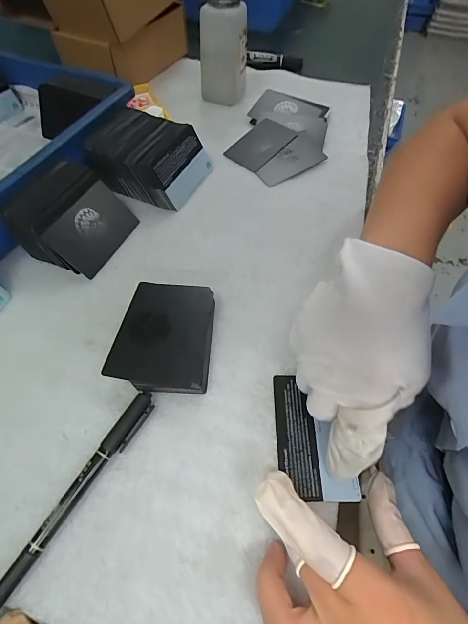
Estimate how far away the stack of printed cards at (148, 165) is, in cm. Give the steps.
Endpoints: (89, 136), (206, 177)
True size ~ 13.5 cm
Size in pixels = sqrt((206 - 89)**2 + (177 - 136)**2) = 124 px
Focal length ~ 330 px
Distance = focal length * true size / size in pixels = 330 * 13.5 / 124 = 35.9 cm
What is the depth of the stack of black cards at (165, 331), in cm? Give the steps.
Endpoints: (101, 370), (209, 370)
True size ~ 8.6 cm
Size in pixels = 209 - 101 = 108 px
Distance = focal length * true size / size in pixels = 330 * 8.6 / 108 = 26.3 cm
